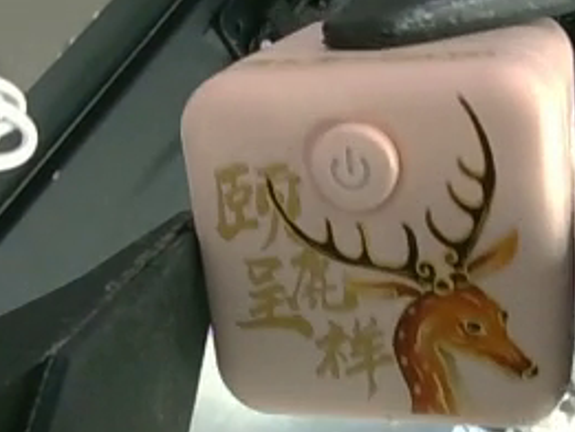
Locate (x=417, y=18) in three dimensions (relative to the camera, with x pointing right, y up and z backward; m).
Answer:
(0.020, 0.031, -0.132)

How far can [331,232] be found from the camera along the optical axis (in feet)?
0.419

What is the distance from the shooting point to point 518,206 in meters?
0.118

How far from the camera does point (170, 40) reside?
1.610 ft

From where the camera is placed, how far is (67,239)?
18.06 inches

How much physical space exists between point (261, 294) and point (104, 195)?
13.78 inches

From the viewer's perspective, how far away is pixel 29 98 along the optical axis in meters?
0.439

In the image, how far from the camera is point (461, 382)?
0.130 meters

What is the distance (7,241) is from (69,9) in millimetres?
118

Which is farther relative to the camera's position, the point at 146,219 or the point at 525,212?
the point at 146,219

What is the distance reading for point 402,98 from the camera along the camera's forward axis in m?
0.117

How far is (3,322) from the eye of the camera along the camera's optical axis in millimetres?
101

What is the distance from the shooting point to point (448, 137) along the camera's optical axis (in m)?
0.117

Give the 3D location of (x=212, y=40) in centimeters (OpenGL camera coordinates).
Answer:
(-4.4, 10.4, -51.2)

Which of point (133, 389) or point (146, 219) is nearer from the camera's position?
point (133, 389)

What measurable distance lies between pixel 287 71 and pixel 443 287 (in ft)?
0.127

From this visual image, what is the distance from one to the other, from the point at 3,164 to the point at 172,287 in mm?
280

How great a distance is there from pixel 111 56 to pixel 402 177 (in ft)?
1.244

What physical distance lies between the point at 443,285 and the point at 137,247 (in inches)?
1.74

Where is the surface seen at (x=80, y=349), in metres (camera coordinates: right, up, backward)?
(-0.021, -0.013, -0.094)
